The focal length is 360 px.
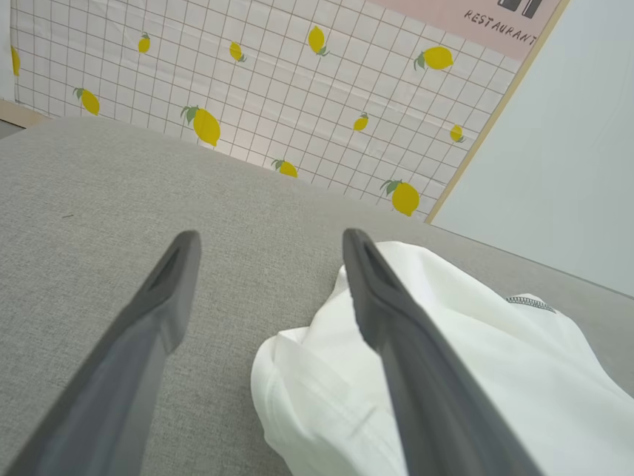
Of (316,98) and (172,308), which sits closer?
(172,308)

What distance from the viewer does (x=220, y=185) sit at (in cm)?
38.9

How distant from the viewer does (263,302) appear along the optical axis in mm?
273

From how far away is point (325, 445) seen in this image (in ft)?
0.553

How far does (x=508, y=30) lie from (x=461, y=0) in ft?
0.421

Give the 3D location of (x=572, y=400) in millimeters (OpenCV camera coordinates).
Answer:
(183, 117, 292)

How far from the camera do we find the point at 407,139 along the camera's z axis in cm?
97.2

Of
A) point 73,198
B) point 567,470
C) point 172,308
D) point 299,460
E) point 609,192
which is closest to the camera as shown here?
point 172,308

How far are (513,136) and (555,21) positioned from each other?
328 millimetres

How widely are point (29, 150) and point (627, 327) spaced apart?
73.0 cm

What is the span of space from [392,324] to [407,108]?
0.940 metres

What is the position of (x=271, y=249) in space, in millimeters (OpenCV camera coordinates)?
(-41, 10, 327)

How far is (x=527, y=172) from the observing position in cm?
117.3

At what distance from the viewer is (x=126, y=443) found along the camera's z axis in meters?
0.058

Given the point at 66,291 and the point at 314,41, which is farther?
the point at 314,41

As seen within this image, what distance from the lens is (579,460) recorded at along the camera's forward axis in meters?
0.257

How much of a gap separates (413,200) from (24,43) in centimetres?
114.2

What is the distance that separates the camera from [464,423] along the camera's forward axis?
6.2cm

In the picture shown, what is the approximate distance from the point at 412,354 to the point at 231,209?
12.01 inches

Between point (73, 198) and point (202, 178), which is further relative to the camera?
point (202, 178)

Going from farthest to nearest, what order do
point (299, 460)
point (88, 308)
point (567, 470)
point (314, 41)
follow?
point (314, 41) → point (567, 470) → point (88, 308) → point (299, 460)

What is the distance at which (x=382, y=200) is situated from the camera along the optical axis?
1.052 m

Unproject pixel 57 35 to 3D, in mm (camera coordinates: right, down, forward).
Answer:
(-666, -526, 800)
